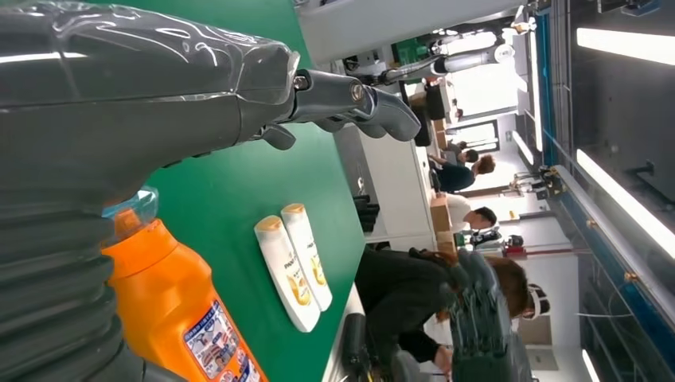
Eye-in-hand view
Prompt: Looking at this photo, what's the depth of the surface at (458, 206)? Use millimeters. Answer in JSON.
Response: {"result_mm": 2893}

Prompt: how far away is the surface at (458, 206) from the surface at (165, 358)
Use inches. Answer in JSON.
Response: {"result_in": 113.1}

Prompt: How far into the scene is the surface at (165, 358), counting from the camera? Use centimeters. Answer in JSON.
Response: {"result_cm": 26.1}

